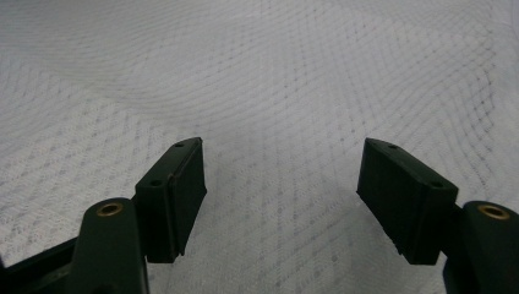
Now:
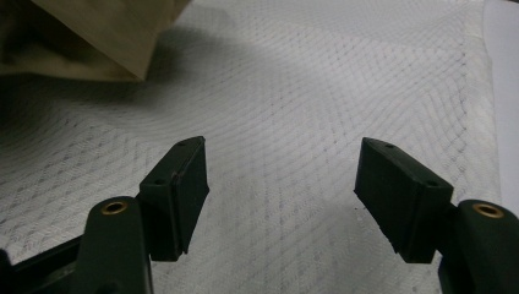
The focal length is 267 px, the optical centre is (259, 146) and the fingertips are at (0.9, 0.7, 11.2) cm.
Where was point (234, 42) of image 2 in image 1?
[244, 14]
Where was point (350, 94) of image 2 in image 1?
[370, 80]
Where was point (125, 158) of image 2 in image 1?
[125, 137]
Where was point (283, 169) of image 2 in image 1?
[297, 158]
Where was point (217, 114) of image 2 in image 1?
[225, 93]
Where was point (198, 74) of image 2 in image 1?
[205, 48]
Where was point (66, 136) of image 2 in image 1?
[59, 107]
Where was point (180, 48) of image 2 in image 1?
[185, 18]
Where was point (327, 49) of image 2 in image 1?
[345, 29]
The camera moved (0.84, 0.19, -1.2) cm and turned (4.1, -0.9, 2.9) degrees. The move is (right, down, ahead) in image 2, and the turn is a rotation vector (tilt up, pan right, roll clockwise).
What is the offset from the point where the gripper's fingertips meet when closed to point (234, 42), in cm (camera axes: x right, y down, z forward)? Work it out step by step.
In image 1: (244, 14)
Lens distortion: small
With the camera's turn undone = (244, 14) rotated by (-4.1, 0.9, -2.9) degrees = (243, 38)
Parallax in x = 243 − 234 = 9 px, too small to triangulate
Depth ≈ 21.0 cm
Right of the camera = (x − centre x) × depth / focal length = (234 − 259) × 21.0 / 267 = -2.0 cm
Down from the camera = (y − centre y) × depth / focal length = (42 − 146) × 21.0 / 267 = -8.2 cm
From the fingertips = (right, down, depth) − fingertips = (-2.0, -8.2, 21.0) − (0.9, 0.7, 11.2) = (-2.9, -8.9, 9.8) cm
Would the fingertips close on that exact spot? no
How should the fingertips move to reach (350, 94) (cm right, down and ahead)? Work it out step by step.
In image 1: (370, 80)
Lens distortion: small
With the camera's turn undone = (370, 80) rotated by (-4.1, 0.9, -2.9) degrees = (370, 94)
Parallax in x = 370 − 350 = 20 px
Pixels from centre = 370 − 259 = 111 px
Depth = (focal length × move right − pixels from centre × move ahead) / parallax = (267 × 0.84 − 111 × (-1.2)) / 20 = (224.28 − (-133.2)) / 20 = 357.48 / 20 = 17.9 cm
Right of the camera = (x − centre x) × depth / focal length = (350 − 259) × 17.9 / 267 = 6.1 cm
Down from the camera = (y − centre y) × depth / focal length = (94 − 146) × 17.9 / 267 = -3.5 cm
From the fingertips = (right, down, depth) − fingertips = (6.1, -3.5, 17.9) − (0.9, 0.7, 11.2) = (5.2, -4.2, 6.7) cm
Would the fingertips close on that exact spot? no
